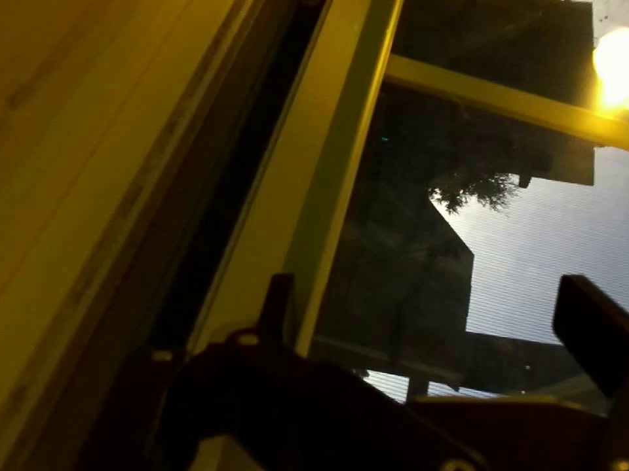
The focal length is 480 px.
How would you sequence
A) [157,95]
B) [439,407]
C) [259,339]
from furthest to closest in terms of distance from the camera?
[157,95], [259,339], [439,407]

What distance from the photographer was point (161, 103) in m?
0.194

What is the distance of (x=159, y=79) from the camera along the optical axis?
19.6 centimetres

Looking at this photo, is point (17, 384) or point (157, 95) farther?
point (157, 95)

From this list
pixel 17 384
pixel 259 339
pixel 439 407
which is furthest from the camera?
pixel 17 384

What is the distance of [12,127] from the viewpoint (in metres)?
0.156

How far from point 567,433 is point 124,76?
0.181 m

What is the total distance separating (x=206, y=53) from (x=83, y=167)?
8.0 cm

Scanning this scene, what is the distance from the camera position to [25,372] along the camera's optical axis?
0.146 meters

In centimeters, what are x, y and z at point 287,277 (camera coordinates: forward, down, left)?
(15.0, 1.3, 0.8)

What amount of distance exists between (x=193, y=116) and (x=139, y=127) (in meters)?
0.027

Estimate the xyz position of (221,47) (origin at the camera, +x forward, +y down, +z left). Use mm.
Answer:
(222, -86, 42)

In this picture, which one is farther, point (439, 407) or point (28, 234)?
point (28, 234)

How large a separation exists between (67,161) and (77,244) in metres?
0.028

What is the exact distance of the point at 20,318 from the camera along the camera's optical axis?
147 mm

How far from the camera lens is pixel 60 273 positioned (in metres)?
0.158

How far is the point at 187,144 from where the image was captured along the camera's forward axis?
0.206 meters

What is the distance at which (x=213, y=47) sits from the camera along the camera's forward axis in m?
0.218

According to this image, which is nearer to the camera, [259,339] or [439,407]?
[439,407]

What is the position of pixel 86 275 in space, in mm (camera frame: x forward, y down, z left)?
(164, 13, 76)

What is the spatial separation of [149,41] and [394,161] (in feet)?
0.400

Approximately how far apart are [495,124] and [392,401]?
0.204 metres

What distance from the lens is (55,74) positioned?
16.8 centimetres
